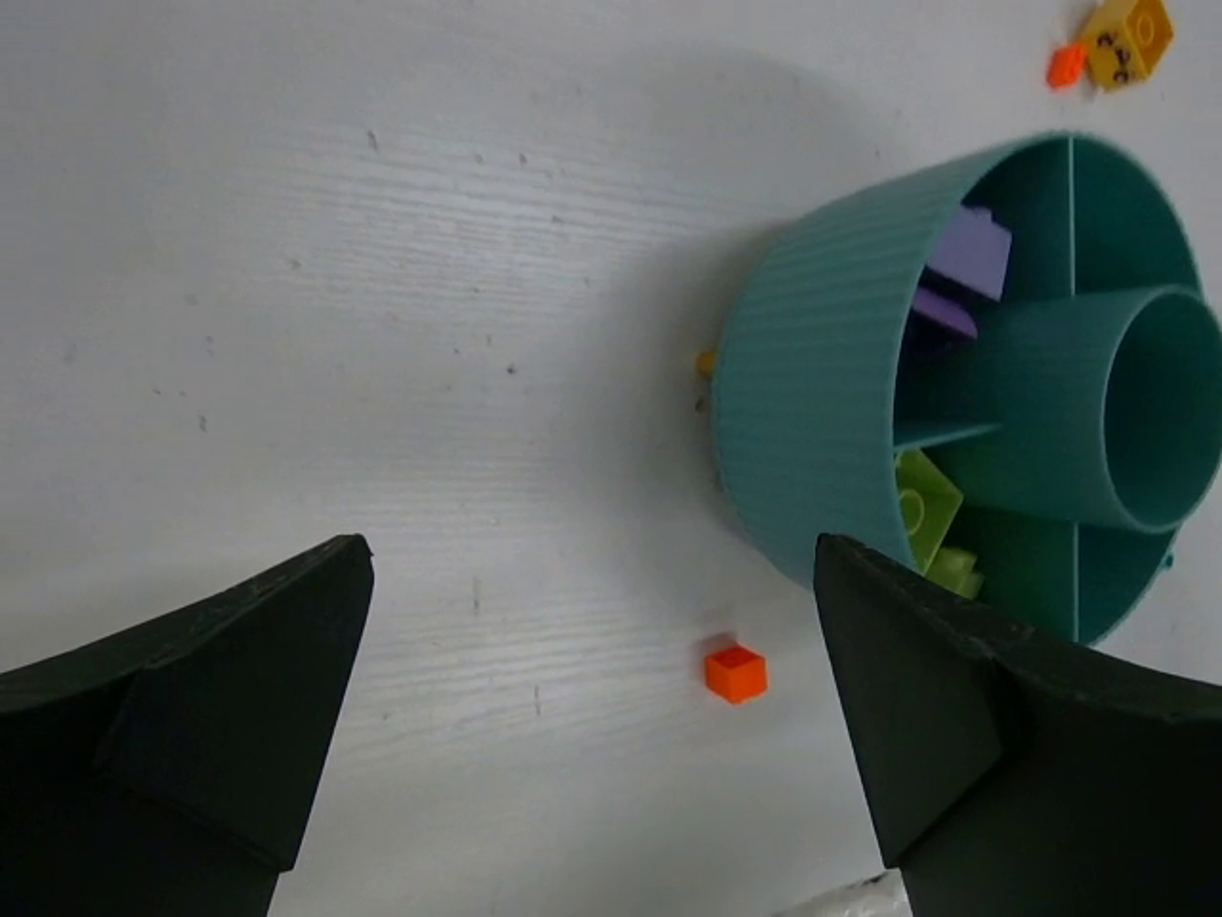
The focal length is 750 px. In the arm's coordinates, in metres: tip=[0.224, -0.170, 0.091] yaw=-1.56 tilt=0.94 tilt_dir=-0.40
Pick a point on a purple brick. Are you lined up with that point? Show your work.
Purple brick: pixel (974, 247)
Going straight down, the gripper lands at: (464, 510)
Offset right in the image ≈ 0.115 m
Offset up in the image ≈ 0.072 m
Image right, in the arm's axes = (cos(yaw), sin(yaw)) = (cos(-1.56), sin(-1.56)) = (0.011, -1.000)
Image up, in the arm's axes = (-sin(yaw), cos(yaw)) = (1.000, 0.011)
Move = offset right × image right + offset up × image up = 0.115 × (0.011, -1.000) + 0.072 × (1.000, 0.011) = (0.073, -0.114) m
Goal = tip + move = (0.224, -0.170) + (0.073, -0.114) = (0.297, -0.284) m
Distance to move = √(0.073² + (-0.114)²) = 0.135 m
Lined up (within 0.02 m)? 0.135 ≥ 0.02, so no
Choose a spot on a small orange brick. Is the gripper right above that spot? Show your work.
Small orange brick: pixel (736, 673)
Going straight down, the gripper lands at: (464, 510)
Offset right in the image ≈ 0.092 m
Offset up in the image ≈ -0.062 m
Image right, in the arm's axes = (cos(yaw), sin(yaw)) = (cos(-1.56), sin(-1.56)) = (0.011, -1.000)
Image up, in the arm's axes = (-sin(yaw), cos(yaw)) = (1.000, 0.011)
Move = offset right × image right + offset up × image up = 0.092 × (0.011, -1.000) + (-0.062) × (1.000, 0.011) = (-0.061, -0.093) m
Goal = tip + move = (0.224, -0.170) + (-0.061, -0.093) = (0.163, -0.263) m
Distance to move = √((-0.061)² + (-0.093)²) = 0.111 m
Lined up (within 0.02 m)? 0.111 ≥ 0.02, so no
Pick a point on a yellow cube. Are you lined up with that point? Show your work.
Yellow cube: pixel (1127, 37)
Going straight down, the gripper lands at: (464, 510)
Offset right in the image ≈ 0.293 m
Offset up in the image ≈ 0.193 m
Image right, in the arm's axes = (cos(yaw), sin(yaw)) = (cos(-1.56), sin(-1.56)) = (0.011, -1.000)
Image up, in the arm's axes = (-sin(yaw), cos(yaw)) = (1.000, 0.011)
Move = offset right × image right + offset up × image up = 0.293 × (0.011, -1.000) + 0.193 × (1.000, 0.011) = (0.196, -0.291) m
Goal = tip + move = (0.224, -0.170) + (0.196, -0.291) = (0.420, -0.461) m
Distance to move = √(0.196² + (-0.291)²) = 0.351 m
Lined up (within 0.02 m)? 0.351 ≥ 0.02, so no
